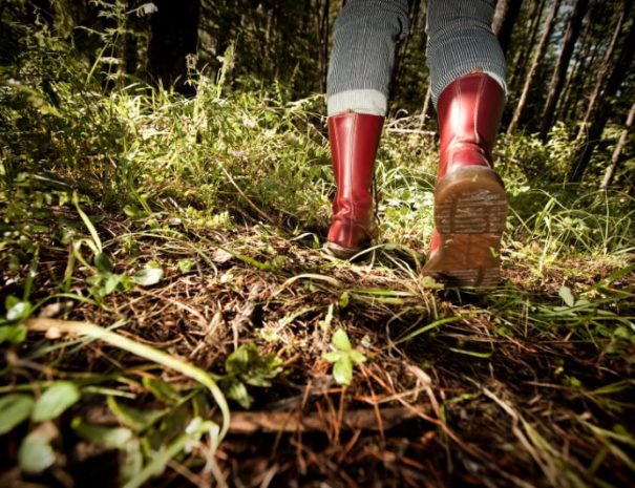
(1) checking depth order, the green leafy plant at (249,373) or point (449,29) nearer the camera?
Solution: the green leafy plant at (249,373)
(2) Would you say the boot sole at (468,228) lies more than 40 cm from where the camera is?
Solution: yes
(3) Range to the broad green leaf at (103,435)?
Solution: 31.4 cm
